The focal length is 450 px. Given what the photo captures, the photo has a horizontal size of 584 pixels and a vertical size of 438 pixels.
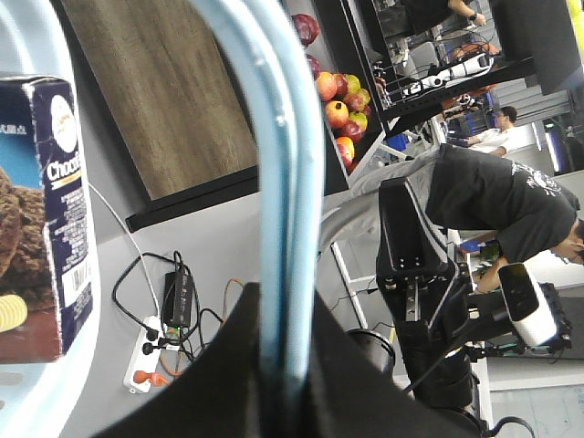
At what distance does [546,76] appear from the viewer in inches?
47.80

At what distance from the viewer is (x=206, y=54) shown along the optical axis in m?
1.153

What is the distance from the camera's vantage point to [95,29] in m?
1.238

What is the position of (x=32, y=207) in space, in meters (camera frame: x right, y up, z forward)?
(-0.114, -0.004, 0.209)

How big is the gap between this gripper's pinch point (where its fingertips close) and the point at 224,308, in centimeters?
171.7

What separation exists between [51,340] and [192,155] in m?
1.079

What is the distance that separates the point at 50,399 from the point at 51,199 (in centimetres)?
10.2

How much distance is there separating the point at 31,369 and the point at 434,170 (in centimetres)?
151.6

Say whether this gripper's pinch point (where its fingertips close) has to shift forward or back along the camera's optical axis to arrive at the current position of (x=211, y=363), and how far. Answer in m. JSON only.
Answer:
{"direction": "back", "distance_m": 0.044}

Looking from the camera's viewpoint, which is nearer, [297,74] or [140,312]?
[297,74]

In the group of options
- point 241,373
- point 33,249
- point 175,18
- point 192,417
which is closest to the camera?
point 192,417

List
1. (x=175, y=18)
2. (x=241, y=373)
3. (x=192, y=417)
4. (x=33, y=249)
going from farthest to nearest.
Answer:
(x=175, y=18)
(x=33, y=249)
(x=241, y=373)
(x=192, y=417)

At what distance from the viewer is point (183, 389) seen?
69mm

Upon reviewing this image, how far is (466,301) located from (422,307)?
61mm

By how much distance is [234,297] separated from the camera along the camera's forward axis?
6.143ft

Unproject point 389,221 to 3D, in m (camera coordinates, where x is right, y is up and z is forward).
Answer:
(0.081, -0.017, 0.338)

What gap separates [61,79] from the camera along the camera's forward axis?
0.690 ft

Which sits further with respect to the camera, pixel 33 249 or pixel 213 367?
pixel 33 249

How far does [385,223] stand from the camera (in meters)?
0.341

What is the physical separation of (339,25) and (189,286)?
102.1 centimetres

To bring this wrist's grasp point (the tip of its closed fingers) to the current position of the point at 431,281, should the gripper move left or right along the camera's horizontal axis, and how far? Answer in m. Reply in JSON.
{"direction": "right", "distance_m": 0.110}

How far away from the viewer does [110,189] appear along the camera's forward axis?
138.4 cm

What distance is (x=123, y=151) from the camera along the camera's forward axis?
1406 millimetres

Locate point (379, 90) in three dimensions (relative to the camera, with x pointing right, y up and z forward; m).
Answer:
(0.390, 0.430, 1.791)

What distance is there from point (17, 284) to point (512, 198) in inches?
59.84

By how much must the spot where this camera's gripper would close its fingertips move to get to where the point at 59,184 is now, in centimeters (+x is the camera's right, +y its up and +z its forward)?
(-10.7, 3.7, 9.8)

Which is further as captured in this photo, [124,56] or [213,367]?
[124,56]
